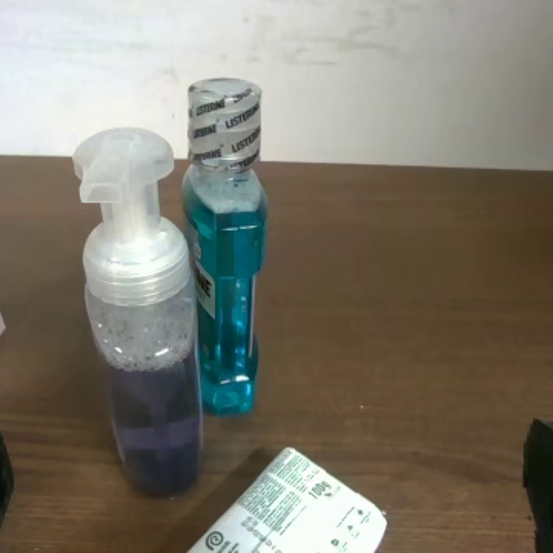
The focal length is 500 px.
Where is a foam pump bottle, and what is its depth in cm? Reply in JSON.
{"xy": [137, 268], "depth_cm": 18.1}
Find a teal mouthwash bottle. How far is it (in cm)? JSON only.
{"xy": [223, 189], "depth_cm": 21.4}
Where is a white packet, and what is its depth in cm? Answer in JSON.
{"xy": [298, 513], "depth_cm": 20.7}
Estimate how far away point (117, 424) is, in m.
0.221
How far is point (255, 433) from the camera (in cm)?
27.7
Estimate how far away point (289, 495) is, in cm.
21.4
